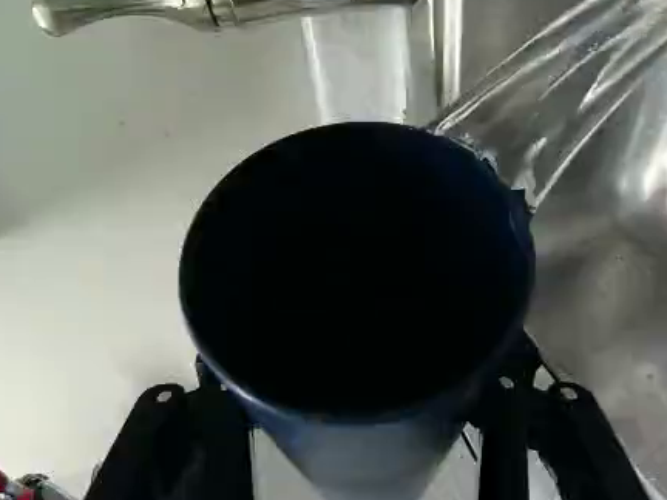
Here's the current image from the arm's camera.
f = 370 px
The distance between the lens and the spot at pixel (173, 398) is 5.1 inches.
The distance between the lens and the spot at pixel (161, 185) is 17.4 inches.
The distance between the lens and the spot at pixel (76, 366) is 22.3 inches.
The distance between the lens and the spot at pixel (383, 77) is 15.5 inches.
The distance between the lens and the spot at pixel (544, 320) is 12.5 inches.
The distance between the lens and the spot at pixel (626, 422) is 9.5 inches.
